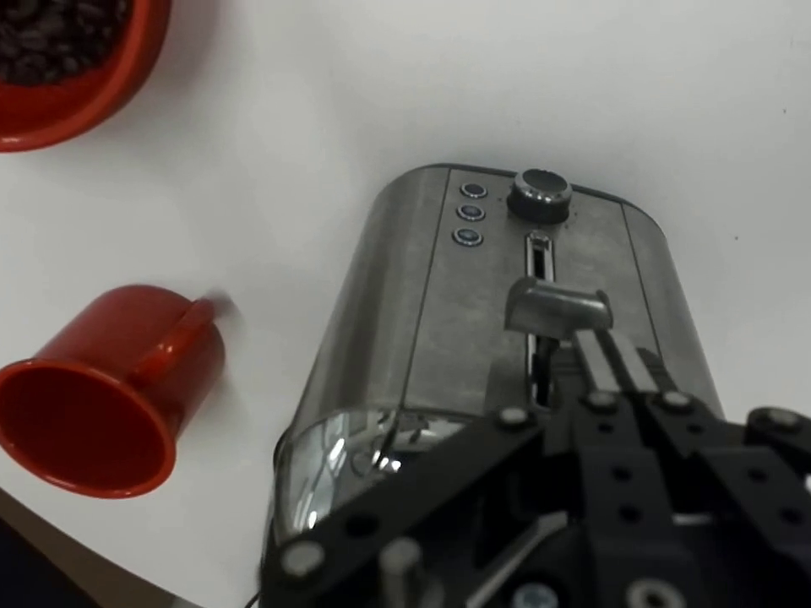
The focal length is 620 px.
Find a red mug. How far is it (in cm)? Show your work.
Pixel: (91, 406)
Opposite edges: (51, 482), (150, 286)
Size in pixels = sqrt((150 - 51)**2 + (482 - 286)**2) = 220 px
True size ~ 11.0 cm
Depth = focal length * true size / size in pixels = 620 * 11.0 / 220 = 31.0 cm
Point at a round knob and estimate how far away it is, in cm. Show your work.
Pixel: (538, 201)
Opposite edges: (511, 190), (569, 202)
Size in pixels = sqrt((569 - 511)**2 + (202 - 190)**2) = 59 px
True size ~ 2.4 cm
Depth = focal length * true size / size in pixels = 620 * 2.4 / 59 = 25.2 cm
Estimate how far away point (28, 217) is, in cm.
32.5
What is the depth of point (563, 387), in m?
0.155
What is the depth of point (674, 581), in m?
0.074
